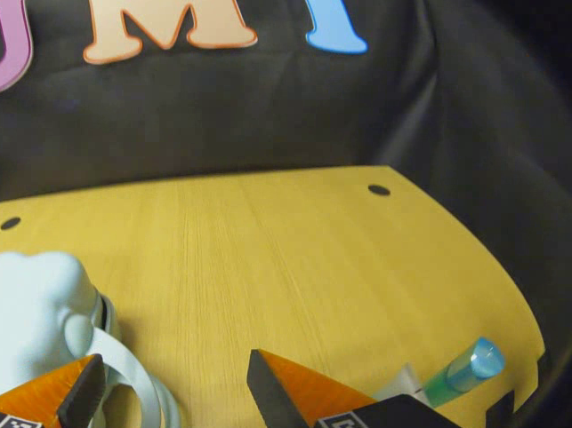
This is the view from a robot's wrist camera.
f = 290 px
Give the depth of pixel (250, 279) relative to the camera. 372 mm from the camera.
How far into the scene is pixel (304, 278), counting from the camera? It's 386 mm away.
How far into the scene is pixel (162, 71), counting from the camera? Close to 466 mm.
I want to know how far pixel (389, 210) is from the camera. 575 mm or so.
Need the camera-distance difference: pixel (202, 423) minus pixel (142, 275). Close to -156 mm.
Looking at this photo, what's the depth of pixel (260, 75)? Roughly 549 mm from the viewpoint.
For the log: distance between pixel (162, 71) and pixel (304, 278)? Close to 499 mm.
